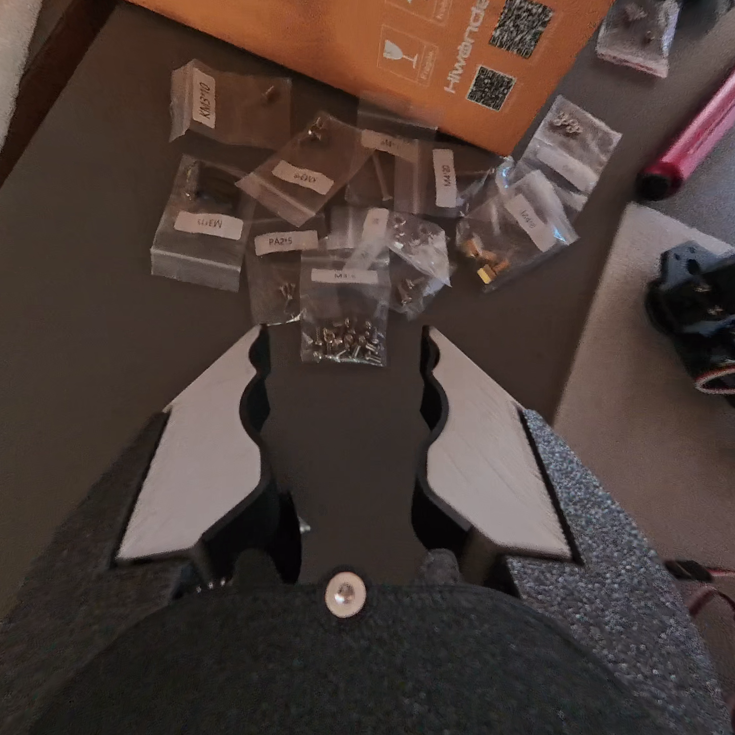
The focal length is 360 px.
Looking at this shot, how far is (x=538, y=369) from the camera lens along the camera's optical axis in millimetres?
173

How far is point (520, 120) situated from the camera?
0.161 metres

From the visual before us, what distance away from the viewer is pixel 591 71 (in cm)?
20.2

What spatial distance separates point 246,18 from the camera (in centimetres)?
16.1

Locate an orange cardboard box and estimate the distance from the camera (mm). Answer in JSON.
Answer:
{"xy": [293, 4], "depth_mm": 148}

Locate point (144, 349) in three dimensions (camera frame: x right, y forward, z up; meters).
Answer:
(-0.100, 0.154, 0.008)

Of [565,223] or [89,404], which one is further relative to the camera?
[565,223]

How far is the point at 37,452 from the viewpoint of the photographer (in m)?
0.142

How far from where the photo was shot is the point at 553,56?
134mm

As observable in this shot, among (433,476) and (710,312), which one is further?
(710,312)

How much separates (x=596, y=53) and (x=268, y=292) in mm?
225

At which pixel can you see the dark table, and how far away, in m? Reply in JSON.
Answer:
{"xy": [62, 305], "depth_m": 0.152}

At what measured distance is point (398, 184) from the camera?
174 mm

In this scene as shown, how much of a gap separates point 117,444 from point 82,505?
9.7 cm

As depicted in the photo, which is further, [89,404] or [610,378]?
[610,378]

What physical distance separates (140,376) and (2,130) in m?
0.133

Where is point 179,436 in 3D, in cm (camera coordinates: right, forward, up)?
(-4.4, 8.1, -1.6)

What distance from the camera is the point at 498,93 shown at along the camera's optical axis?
0.154 metres

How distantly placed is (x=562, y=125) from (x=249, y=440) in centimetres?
22.6
